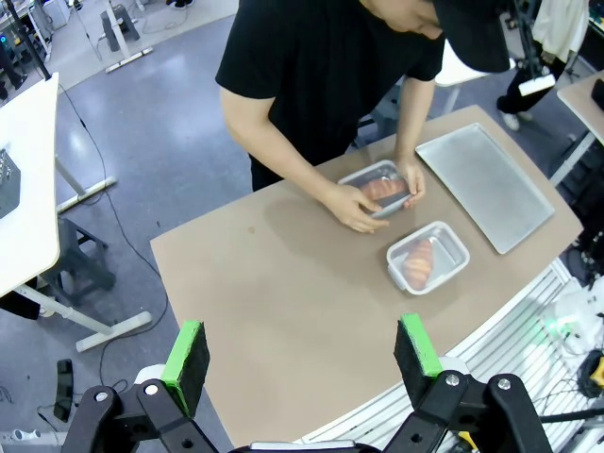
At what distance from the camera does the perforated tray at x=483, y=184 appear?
The depth of the perforated tray at x=483, y=184 is 0.926 m.
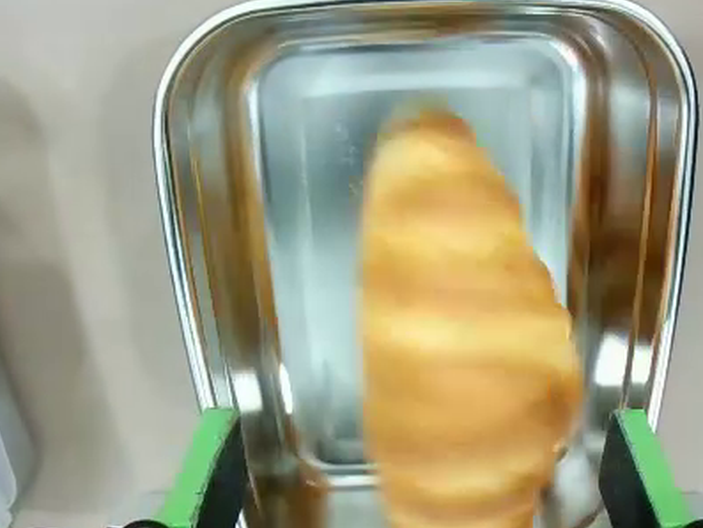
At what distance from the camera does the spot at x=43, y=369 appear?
The depth of the spot at x=43, y=369 is 0.231 m.
